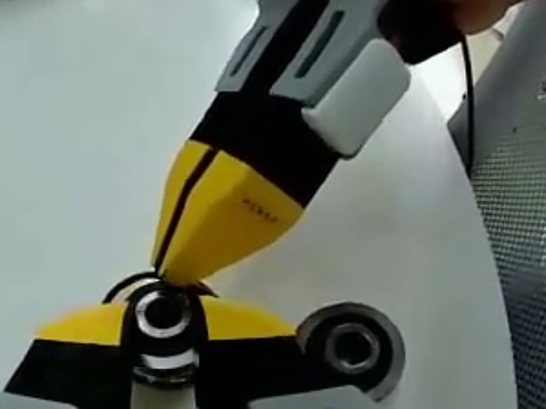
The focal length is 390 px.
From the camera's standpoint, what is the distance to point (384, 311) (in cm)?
15.8

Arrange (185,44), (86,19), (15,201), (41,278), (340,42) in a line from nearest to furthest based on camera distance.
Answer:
(340,42) < (41,278) < (15,201) < (185,44) < (86,19)

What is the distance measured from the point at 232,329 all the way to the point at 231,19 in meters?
0.406

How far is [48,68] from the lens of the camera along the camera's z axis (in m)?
0.298

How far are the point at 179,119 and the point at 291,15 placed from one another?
137mm

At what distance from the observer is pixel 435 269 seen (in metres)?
0.175

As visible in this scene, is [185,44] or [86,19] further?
[86,19]

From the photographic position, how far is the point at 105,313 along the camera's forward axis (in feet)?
0.332

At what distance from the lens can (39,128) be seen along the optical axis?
0.229 m

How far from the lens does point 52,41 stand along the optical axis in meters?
0.352

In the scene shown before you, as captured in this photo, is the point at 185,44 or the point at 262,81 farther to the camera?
the point at 185,44

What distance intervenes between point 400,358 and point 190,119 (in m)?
0.197

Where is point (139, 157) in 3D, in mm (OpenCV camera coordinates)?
(-78, -27, 217)

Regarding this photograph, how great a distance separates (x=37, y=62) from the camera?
307mm

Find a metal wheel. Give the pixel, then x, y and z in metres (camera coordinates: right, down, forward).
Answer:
(161,325), at (-0.036, 0.044, 0.127)

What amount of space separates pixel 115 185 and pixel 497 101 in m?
0.262

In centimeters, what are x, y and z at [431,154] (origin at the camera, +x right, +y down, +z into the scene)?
(10.8, -2.8, 24.2)

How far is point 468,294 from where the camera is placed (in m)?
0.165
